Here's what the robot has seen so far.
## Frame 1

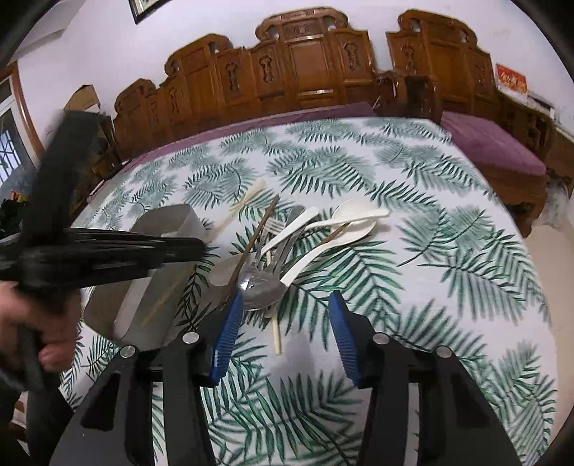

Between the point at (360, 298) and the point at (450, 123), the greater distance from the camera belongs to the point at (450, 123).
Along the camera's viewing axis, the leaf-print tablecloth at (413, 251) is 0.216 m out.
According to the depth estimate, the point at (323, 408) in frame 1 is 0.138 m from the camera.
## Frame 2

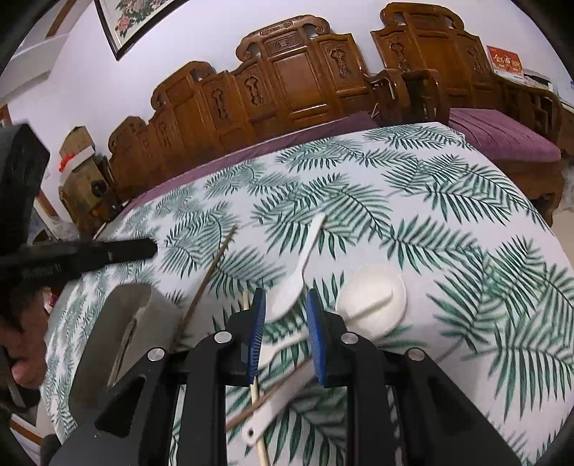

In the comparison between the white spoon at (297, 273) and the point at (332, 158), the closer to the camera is the white spoon at (297, 273).
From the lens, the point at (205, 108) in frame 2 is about 1.089 m away.
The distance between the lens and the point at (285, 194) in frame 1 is 0.338 m.
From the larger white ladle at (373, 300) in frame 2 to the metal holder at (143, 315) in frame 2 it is 0.213 m.
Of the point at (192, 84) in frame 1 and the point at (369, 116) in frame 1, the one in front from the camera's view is the point at (369, 116) in frame 1.
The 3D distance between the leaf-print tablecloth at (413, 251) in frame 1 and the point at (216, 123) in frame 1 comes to 1.403 m.
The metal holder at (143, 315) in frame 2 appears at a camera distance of 0.178 m.
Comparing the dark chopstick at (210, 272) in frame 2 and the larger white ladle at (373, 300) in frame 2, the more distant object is the dark chopstick.
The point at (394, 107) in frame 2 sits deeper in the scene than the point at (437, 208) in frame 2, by 0.290 m.
